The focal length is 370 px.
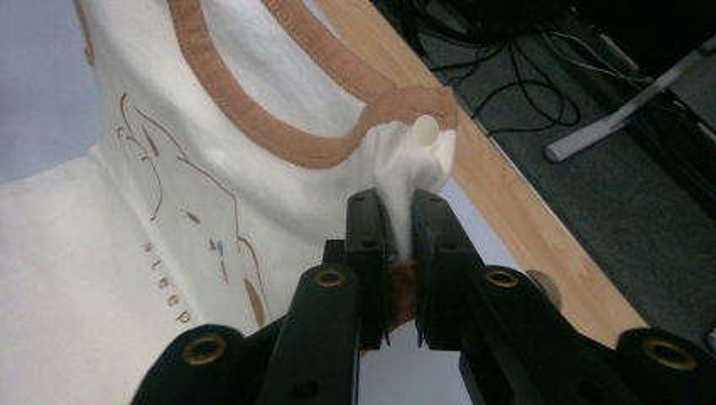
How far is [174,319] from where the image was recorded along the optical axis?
253mm

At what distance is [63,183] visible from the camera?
27.9 centimetres

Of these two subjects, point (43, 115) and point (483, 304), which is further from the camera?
point (43, 115)

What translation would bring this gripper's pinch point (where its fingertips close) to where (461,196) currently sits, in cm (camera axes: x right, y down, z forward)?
(9.5, -1.2, 25.2)

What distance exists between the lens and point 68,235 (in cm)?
26.2

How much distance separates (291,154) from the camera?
0.121 m

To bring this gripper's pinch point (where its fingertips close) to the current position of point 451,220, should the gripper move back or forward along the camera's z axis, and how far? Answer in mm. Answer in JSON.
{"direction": "back", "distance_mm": 26}

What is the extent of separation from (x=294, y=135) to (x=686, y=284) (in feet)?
5.201

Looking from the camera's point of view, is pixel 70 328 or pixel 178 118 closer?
pixel 178 118

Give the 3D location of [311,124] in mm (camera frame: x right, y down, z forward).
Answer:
(-15, -26, 121)

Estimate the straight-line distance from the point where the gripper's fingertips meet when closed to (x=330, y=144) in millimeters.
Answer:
31

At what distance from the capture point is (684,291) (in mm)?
1197

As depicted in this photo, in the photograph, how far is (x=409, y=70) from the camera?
0.465 meters

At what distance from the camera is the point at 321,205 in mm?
118

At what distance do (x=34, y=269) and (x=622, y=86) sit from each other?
2.078 metres

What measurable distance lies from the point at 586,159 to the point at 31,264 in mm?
1580

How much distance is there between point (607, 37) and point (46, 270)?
2290 mm

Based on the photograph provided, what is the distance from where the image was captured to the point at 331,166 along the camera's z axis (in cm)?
11.4

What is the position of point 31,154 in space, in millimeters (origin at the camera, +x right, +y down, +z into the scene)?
(-255, -37, 284)

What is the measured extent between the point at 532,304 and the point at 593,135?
1.614 metres

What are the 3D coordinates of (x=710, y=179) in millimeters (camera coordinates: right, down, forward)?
(1440, -91, 1490)

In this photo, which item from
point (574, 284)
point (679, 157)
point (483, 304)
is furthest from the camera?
point (679, 157)

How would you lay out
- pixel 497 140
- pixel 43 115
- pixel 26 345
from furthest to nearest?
pixel 497 140 > pixel 43 115 > pixel 26 345

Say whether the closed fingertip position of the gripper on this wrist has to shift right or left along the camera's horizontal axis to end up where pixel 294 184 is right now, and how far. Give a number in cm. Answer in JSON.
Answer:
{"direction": "left", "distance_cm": 2.9}

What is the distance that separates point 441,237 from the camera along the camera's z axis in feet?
0.259

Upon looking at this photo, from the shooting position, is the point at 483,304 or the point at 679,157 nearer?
the point at 483,304

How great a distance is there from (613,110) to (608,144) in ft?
0.710
